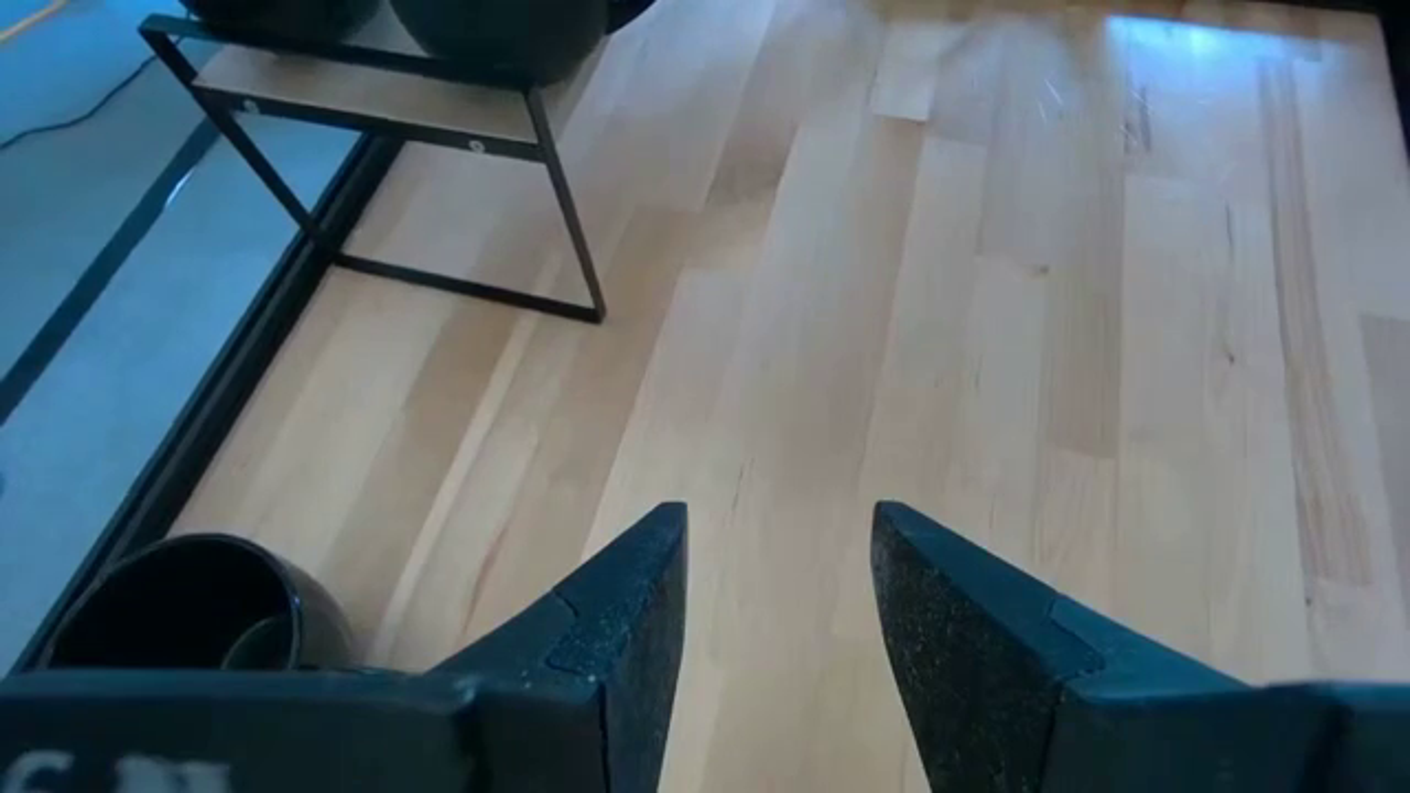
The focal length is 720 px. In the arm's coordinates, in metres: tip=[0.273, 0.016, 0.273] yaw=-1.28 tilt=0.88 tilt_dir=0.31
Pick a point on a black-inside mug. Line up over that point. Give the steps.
Black-inside mug: pixel (203, 604)
Where the gripper would land: (745, 728)
Offset right in the picture ≈ -0.267 m
Offset up in the picture ≈ 0.052 m
Picture right, in the arm's axes = (cos(yaw), sin(yaw)) = (cos(-1.28), sin(-1.28)) = (0.287, -0.958)
Picture up, in the arm's axes = (-sin(yaw), cos(yaw)) = (0.958, 0.287)
Move = offset right · picture right + offset up · picture up = -0.267 · (0.287, -0.958) + 0.052 · (0.958, 0.287) = (-0.027, 0.271) m
Goal = tip + move = (0.273, 0.016) + (-0.027, 0.271) = (0.246, 0.287) m
Distance to move = √((-0.027)² + 0.271²) = 0.272 m
Lined up to begin with (within 0.02 m)? 0.272 ≥ 0.02, so no
